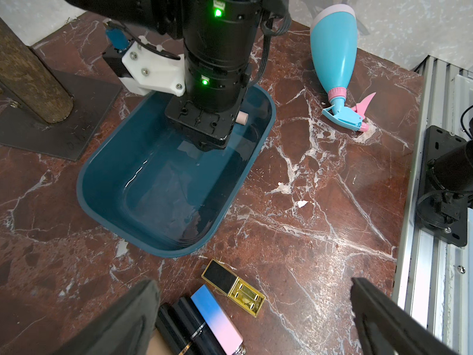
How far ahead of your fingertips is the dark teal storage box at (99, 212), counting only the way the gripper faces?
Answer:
11.0 cm
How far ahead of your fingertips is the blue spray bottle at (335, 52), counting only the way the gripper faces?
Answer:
34.5 cm
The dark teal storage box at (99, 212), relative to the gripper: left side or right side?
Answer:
left
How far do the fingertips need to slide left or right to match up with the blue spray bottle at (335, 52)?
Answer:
14.8 cm right
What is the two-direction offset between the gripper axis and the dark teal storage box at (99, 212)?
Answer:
16.3 cm left / 3.9 cm down
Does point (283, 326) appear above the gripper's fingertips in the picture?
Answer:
no
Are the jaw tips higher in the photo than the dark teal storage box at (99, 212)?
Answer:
no
